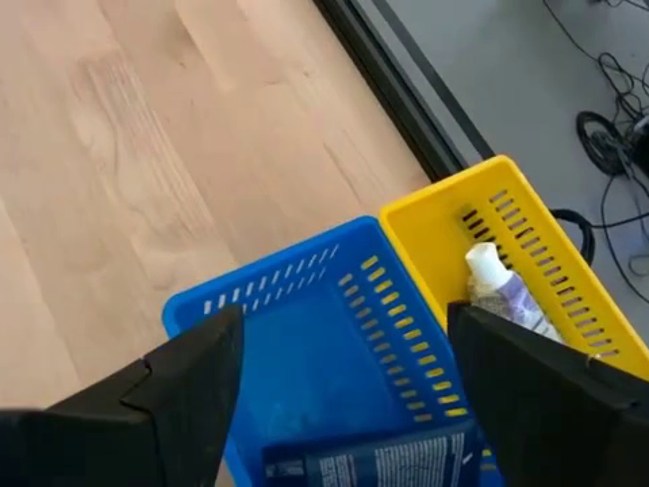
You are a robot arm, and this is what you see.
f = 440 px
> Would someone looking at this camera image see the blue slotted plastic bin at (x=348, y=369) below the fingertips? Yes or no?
Yes.
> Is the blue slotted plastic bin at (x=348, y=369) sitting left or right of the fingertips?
The blue slotted plastic bin at (x=348, y=369)? right.
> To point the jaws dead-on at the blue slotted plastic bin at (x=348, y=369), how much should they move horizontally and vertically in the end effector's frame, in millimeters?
Go 13 mm to the right and 92 mm down.
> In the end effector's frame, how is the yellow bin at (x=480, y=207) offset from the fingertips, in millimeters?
In the end effector's own frame, reaching the yellow bin at (x=480, y=207) takes a move of 105 mm to the right, 21 mm down and 181 mm forward.
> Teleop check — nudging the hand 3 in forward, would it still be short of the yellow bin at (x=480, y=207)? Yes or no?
yes
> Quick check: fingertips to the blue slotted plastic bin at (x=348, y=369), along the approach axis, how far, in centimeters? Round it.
Still 10 cm.
